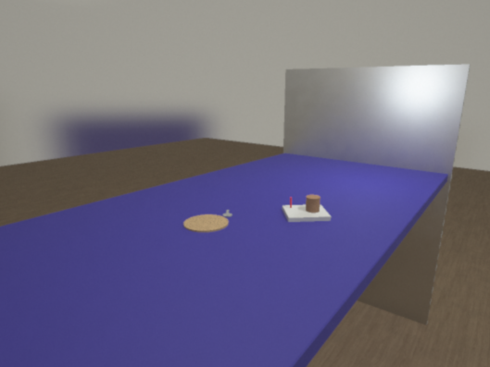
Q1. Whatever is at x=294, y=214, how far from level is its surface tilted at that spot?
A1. Approximately 2 deg

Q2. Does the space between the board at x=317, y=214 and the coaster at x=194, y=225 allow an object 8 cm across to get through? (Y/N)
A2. Y

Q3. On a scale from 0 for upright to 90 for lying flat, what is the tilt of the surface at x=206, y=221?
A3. Approximately 90 deg

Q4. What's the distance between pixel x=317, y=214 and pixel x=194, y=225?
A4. Approximately 28 cm

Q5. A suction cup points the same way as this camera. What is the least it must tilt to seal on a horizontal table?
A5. Approximately 75 deg

